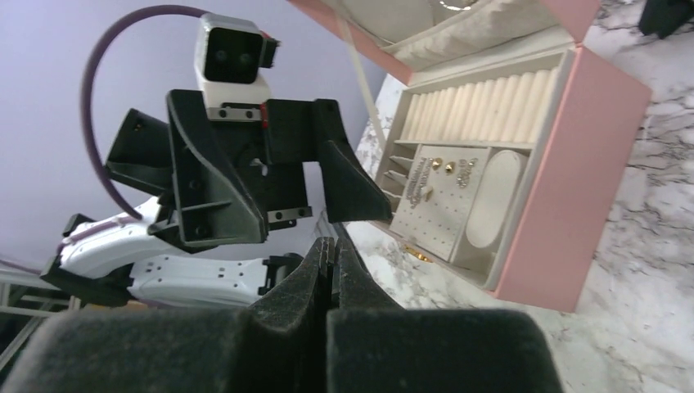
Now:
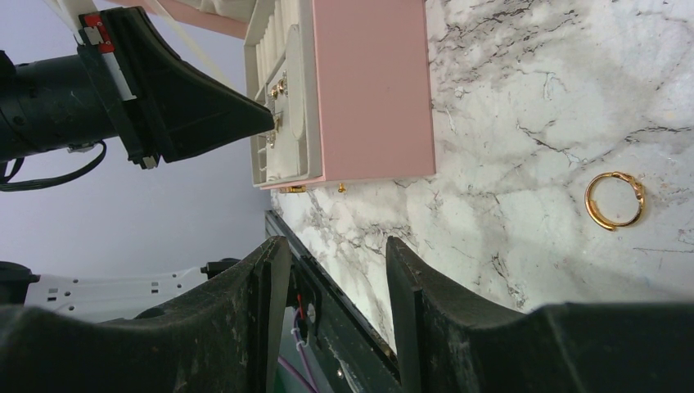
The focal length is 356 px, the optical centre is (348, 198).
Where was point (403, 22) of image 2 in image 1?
[603, 181]
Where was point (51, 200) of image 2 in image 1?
hidden
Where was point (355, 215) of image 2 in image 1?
[451, 284]
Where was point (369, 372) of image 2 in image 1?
out of view
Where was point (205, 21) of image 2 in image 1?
[379, 59]
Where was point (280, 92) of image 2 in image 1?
[445, 170]
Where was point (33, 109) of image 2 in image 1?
moved
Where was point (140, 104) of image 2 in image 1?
moved
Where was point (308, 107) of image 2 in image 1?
[507, 235]
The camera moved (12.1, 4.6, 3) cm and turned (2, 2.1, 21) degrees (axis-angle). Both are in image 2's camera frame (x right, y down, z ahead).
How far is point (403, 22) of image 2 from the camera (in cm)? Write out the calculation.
Same point in image 1: (603, 181)
Lens distortion: small
Without the rotation = (603, 181) rotated by (-2, -2.1, -21) degrees = (563, 108)
Parallax in x = 563 − 403 = 160 px
Pixels from centre = 563 − 348 = 215 px
Depth = (focal length × move right − pixels from centre × move ahead) / parallax = (356 × 12.1 − 215 × 3) / 160 = (4307.6 − 645) / 160 = 3662.6 / 160 = 22.9 cm
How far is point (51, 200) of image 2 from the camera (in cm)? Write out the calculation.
Same point in image 1: hidden, so can't triangulate
Depth ≈ 65.9 cm
